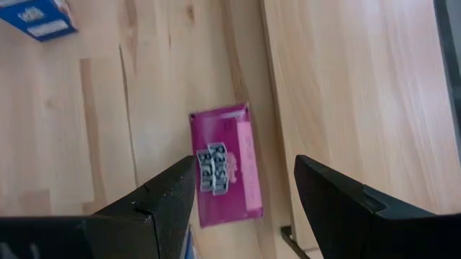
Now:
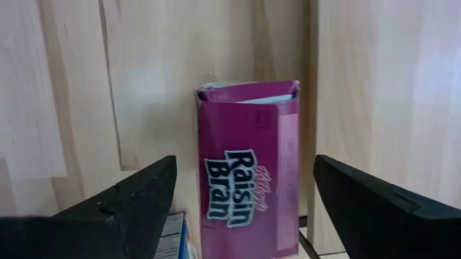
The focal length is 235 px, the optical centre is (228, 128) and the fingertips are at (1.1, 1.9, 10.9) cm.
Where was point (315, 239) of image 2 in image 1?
[297, 236]
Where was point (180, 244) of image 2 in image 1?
[186, 248]
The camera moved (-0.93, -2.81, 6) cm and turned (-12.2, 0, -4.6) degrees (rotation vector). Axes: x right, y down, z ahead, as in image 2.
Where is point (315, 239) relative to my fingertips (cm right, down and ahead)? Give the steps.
In image 1: (297, 236)
Lens distortion: small
With the camera's turn undone = (297, 236) rotated by (12.2, 0, 4.6) degrees = (286, 185)
Disparity in y = 185 - 239 = -54 px
Pixels from centre = 185 - 128 = 57 px
Depth = (focal length * move down - pixels from centre * move ahead) / disparity = (235 * (-2.81) - 57 * 6) / (-54) = (-660.35 - 342) / (-54) = -1002.35 / (-54) = 18.6 cm
Right of the camera = (x - centre x) * depth / focal length = (315 - 228) * 18.6 / 235 = 6.9 cm
Down from the camera = (y - centre y) * depth / focal length = (239 - 128) * 18.6 / 235 = 8.8 cm
Offset = (right, down, depth) - fingertips = (6.9, 8.8, 18.6) - (1.1, 1.9, 10.9) = (5.8, 6.9, 7.7) cm
Would closing now pinch that exact spot? no
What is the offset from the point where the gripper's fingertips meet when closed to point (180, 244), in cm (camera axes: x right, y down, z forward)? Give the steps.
In image 1: (186, 248)
Lens distortion: small
With the camera's turn undone = (186, 248) rotated by (12.2, 0, 4.6) degrees = (182, 187)
Disparity in y = 187 - 244 = -57 px
Pixels from centre = 187 - 128 = 59 px
Depth = (focal length * move down - pixels from centre * move ahead) / disparity = (235 * (-2.81) - 59 * 6) / (-57) = (-660.35 - 354) / (-57) = -1014.35 / (-57) = 17.8 cm
Right of the camera = (x - centre x) * depth / focal length = (180 - 228) * 17.8 / 235 = -3.6 cm
Down from the camera = (y - centre y) * depth / focal length = (244 - 128) * 17.8 / 235 = 8.8 cm
Offset = (right, down, depth) - fingertips = (-3.6, 8.8, 17.8) - (1.1, 1.9, 10.9) = (-4.7, 6.9, 6.9) cm
Would closing now pinch that exact spot? no
